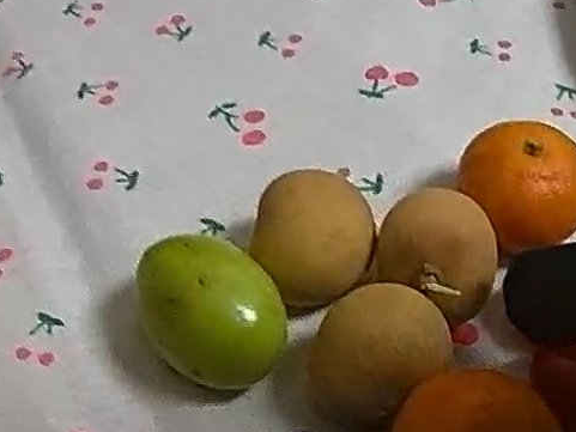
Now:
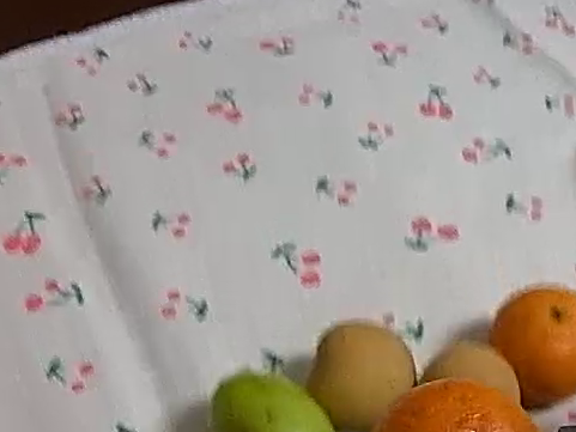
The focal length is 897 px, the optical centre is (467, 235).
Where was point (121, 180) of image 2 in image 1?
[45, 54]
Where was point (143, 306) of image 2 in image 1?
[67, 182]
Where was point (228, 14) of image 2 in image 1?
out of view
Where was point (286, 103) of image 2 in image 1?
out of view
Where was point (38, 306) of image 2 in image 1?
out of view
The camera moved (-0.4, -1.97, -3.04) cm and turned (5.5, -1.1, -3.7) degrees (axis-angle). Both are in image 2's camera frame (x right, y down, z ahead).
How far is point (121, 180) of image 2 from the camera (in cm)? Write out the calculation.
Match in image 1: (45, 54)
Lens distortion: too large to triangulate
Estimated depth ~ 27.9 cm
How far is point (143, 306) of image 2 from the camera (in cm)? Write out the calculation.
Match in image 1: (67, 182)
Lens distortion: too large to triangulate
Estimated depth ~ 24.5 cm
